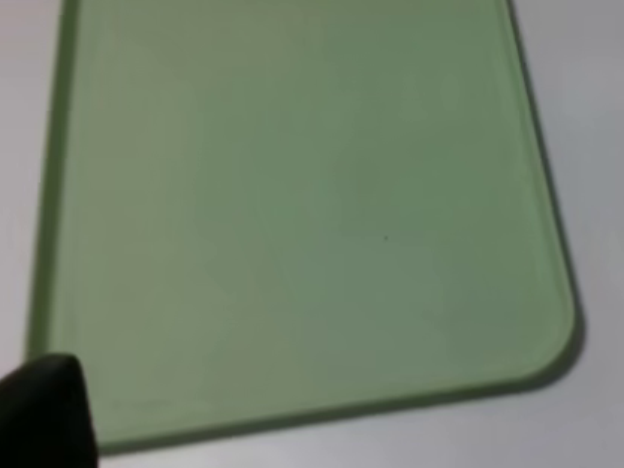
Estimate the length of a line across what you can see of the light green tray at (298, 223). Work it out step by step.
True size ≈ 25.2 cm
Edges: (45, 177), (528, 100)
Size in pixels = √((528 − 45)² + (177 − 100)²) = 489 px
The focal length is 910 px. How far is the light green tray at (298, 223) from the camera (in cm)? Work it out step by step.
Distance = focal length × true size / size in pixels = 910 × 25.2 / 489 = 46.9 cm
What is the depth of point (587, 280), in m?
0.42
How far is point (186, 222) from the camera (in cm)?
45.5
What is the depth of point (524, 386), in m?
0.40
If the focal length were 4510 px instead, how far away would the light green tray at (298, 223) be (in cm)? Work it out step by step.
Distance = focal length × true size / size in pixels = 4510 × 25.2 / 489 = 232.4 cm
